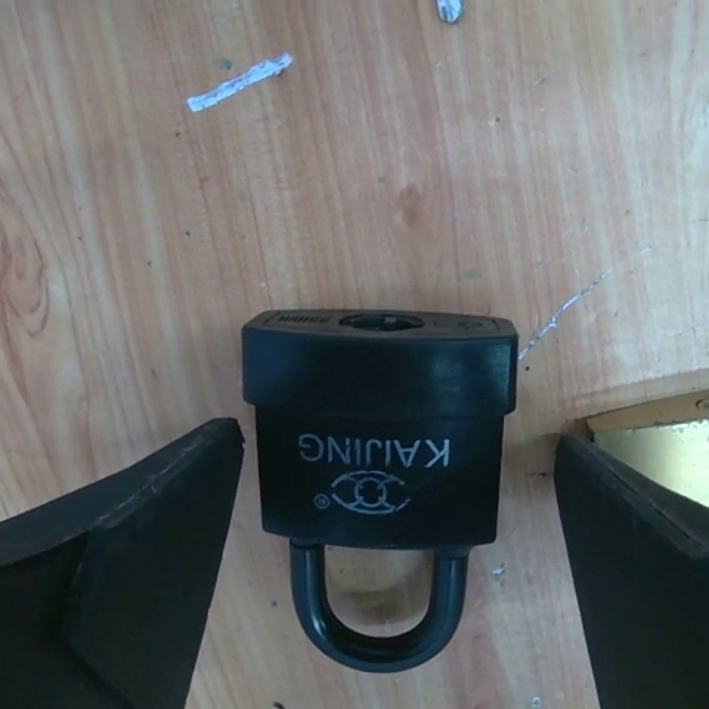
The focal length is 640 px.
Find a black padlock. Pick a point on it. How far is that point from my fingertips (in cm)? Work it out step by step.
Where the fingertips would meet: pixel (396, 440), depth ≈ 14.9 cm
Black padlock: pixel (377, 387), depth ≈ 12.5 cm
Ahead = object depth - fingertip depth = 12.5 - 14.9 = -2.4 cm
Right of the fingertips ≈ -0.4 cm
Down from the fingertips ≈ -1.3 cm
Distance = √(ahead² + right² + down²) = √((-2.4)² + (-0.4)² + (-1.3)²) = 2.8 cm
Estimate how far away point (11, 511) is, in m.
0.169
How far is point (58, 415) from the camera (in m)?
0.163
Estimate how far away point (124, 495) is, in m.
0.097
